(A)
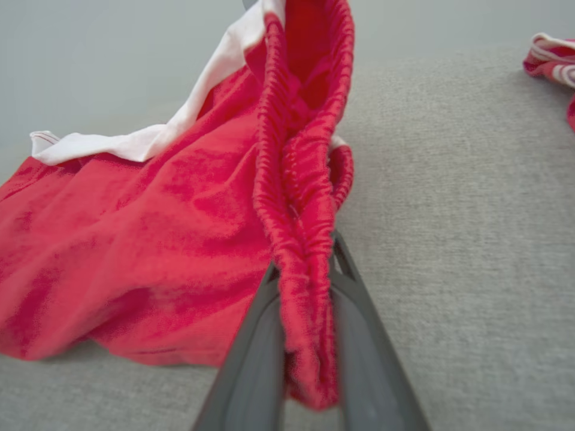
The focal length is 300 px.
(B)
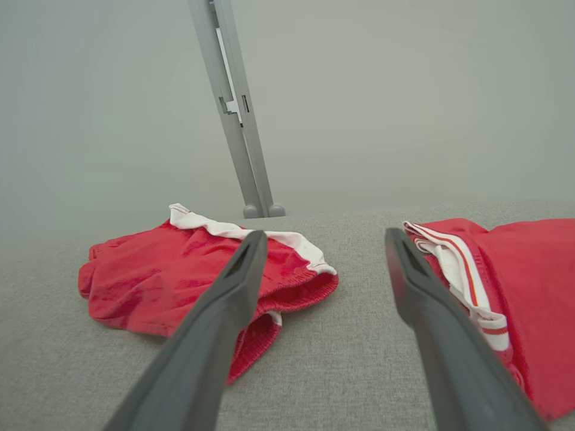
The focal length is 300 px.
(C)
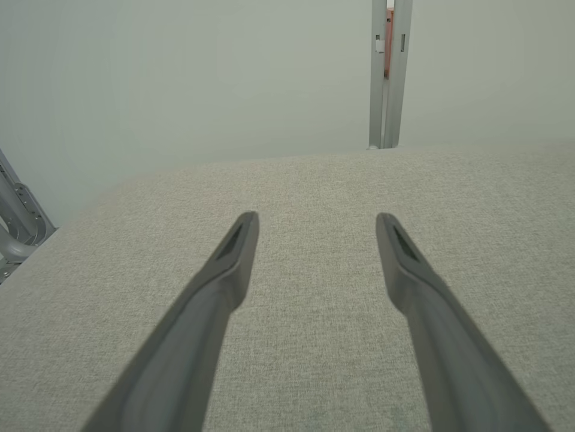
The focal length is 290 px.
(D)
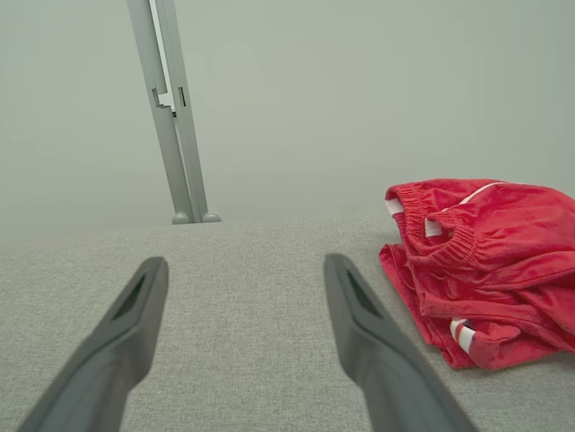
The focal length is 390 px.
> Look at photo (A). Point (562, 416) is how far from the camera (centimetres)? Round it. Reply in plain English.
Roughly 7 cm.
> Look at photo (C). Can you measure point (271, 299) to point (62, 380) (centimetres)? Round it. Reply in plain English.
It comes to 15 cm.
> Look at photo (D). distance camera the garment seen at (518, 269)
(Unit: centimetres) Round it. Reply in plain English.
29 cm.
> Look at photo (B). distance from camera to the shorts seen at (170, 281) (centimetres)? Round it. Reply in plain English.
23 cm, roughly.
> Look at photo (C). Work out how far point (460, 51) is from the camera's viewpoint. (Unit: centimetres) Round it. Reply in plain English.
About 61 cm.
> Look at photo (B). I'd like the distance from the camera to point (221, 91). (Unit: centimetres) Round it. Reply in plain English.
65 cm.
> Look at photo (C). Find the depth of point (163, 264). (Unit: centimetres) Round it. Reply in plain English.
Around 28 cm.
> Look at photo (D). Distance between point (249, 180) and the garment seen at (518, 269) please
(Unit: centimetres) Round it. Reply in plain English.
Roughly 58 cm.
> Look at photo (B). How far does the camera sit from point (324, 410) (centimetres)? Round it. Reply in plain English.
I'd estimate 18 cm.
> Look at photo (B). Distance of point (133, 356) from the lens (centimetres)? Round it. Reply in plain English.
Roughly 24 cm from the viewpoint.
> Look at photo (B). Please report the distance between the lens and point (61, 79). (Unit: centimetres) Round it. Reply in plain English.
It's 68 cm away.
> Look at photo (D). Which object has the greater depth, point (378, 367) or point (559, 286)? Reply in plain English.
That's point (559, 286).
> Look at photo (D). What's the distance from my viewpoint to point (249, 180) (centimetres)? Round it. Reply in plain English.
Looks like 81 cm.
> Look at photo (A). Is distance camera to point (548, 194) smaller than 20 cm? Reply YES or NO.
YES
